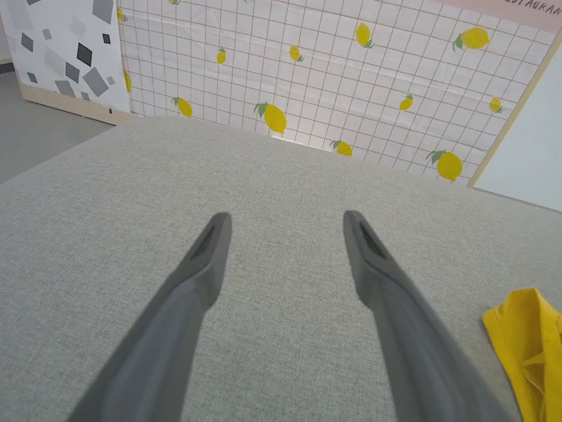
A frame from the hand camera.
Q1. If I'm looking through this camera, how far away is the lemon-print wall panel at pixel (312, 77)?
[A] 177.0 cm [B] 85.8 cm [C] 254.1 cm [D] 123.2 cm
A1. B

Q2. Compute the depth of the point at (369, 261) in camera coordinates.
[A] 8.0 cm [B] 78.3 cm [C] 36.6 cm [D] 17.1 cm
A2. A

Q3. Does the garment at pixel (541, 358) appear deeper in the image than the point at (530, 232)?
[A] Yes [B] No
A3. B

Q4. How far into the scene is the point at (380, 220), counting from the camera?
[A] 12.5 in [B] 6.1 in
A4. A

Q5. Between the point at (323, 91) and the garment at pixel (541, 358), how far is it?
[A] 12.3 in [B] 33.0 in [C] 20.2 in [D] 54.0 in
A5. B

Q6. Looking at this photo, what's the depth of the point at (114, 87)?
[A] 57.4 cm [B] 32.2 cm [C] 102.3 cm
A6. C

